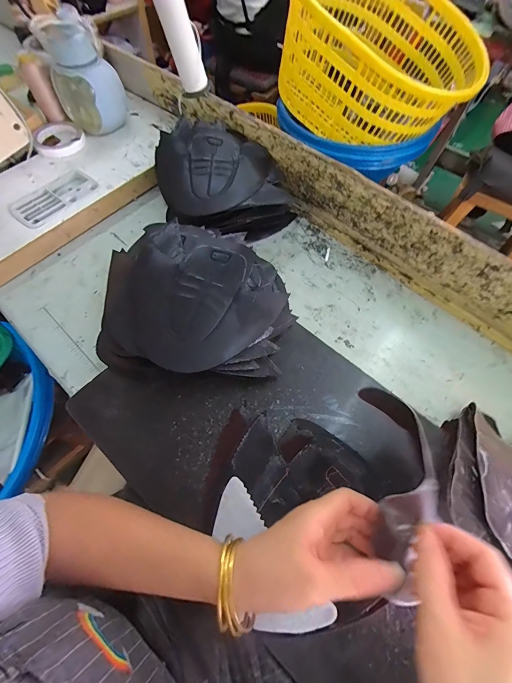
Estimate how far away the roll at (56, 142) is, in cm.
61.6
